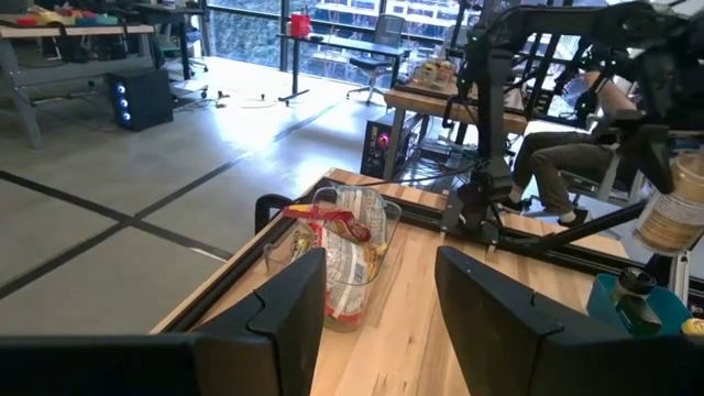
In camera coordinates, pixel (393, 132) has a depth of two hundred nine centimetres.
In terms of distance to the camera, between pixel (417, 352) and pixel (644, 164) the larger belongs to pixel (417, 352).
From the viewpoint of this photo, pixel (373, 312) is fifty-eight centimetres away.
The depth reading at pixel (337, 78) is five hundred fourteen centimetres.
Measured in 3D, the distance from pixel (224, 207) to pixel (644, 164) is two hundred thirty centimetres.
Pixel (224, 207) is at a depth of two hundred thirty-seven centimetres.
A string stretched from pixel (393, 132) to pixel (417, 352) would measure one hundred seventy centimetres.
